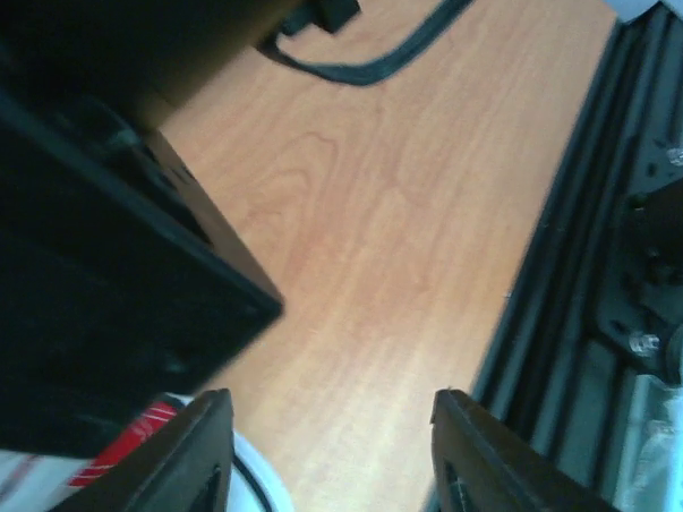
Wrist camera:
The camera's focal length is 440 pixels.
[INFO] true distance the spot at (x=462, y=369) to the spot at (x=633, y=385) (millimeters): 119
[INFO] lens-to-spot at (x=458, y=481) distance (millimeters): 89
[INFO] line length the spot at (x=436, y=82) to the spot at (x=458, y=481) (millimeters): 268
